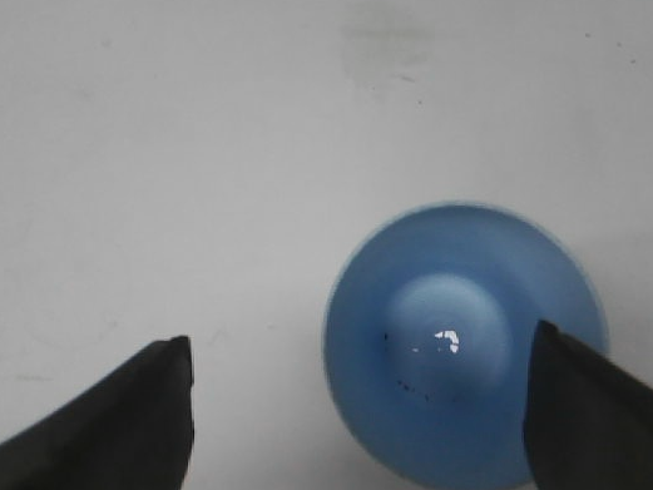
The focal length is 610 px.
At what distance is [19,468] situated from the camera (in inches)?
2.78

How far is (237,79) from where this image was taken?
27.0 cm

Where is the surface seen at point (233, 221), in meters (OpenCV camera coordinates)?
(-0.039, -0.010, 0.260)

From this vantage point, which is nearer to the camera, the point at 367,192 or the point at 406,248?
the point at 406,248

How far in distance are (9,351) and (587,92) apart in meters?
0.261

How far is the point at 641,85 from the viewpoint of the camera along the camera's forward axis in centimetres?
24.7

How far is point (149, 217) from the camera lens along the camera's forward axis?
265mm

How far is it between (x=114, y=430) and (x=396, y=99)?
0.202 meters

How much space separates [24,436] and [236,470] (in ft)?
0.582

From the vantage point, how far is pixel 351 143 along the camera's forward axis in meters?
0.259

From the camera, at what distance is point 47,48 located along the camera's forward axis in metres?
0.283

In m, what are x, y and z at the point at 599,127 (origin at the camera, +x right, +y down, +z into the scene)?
(0.112, -0.048, 0.247)

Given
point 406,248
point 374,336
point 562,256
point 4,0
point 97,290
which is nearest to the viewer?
point 562,256

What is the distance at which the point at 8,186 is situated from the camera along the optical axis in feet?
0.901

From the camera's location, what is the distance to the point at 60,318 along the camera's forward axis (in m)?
0.262

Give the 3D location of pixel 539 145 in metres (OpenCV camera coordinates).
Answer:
(0.088, -0.041, 0.249)

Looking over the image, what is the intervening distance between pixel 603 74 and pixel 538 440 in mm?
189

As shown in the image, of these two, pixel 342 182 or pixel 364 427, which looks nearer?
pixel 364 427

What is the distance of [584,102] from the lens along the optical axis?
0.818 feet

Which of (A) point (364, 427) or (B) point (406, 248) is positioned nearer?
(A) point (364, 427)

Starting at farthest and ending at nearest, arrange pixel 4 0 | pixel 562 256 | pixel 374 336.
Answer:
pixel 4 0, pixel 374 336, pixel 562 256

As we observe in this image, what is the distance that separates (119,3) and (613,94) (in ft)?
0.719

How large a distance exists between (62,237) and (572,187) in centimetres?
21.3
